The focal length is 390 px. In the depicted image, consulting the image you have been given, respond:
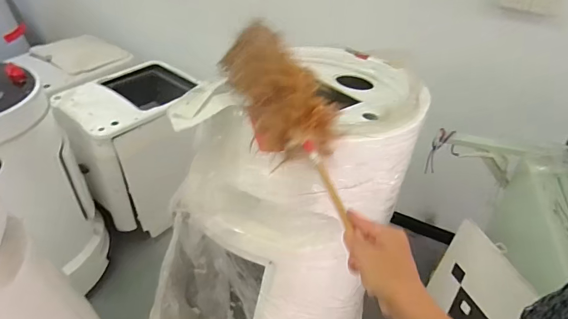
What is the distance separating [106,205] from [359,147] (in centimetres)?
125.7

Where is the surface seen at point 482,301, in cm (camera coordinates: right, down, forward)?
(45.5, 32.6, 90.2)

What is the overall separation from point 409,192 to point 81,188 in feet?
4.779

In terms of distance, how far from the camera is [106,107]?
1.527 metres

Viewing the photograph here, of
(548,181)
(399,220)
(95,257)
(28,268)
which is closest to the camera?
(28,268)

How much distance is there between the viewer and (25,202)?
120.9 centimetres

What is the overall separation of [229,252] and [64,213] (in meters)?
0.859

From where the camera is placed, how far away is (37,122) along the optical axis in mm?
1238

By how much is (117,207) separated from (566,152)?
156.9cm

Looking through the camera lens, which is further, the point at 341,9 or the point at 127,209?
the point at 341,9

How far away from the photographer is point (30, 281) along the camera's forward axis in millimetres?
797

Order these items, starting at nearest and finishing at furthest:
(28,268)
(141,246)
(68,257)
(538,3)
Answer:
(28,268) < (538,3) < (68,257) < (141,246)

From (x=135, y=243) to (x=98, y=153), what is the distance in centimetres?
45.0

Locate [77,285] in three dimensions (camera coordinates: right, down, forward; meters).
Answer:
(-0.755, 0.461, 1.438)

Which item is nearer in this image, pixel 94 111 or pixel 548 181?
pixel 548 181

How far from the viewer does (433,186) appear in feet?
6.008

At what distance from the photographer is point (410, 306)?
37.6 cm

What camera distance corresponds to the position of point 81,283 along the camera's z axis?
1.468m

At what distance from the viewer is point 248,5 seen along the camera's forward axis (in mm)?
2342

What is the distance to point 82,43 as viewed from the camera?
1901 millimetres

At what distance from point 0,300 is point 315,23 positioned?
195.5 centimetres

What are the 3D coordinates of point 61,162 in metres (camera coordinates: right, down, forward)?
(-0.766, 0.010, 1.355)

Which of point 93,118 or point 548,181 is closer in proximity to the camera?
point 548,181
